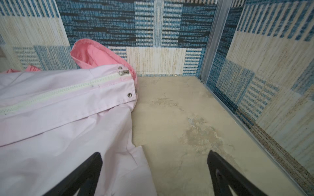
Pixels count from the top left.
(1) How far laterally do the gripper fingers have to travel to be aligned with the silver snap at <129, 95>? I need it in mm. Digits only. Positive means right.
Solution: -59
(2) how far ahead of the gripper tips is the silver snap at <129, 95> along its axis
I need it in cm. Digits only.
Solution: 18.2
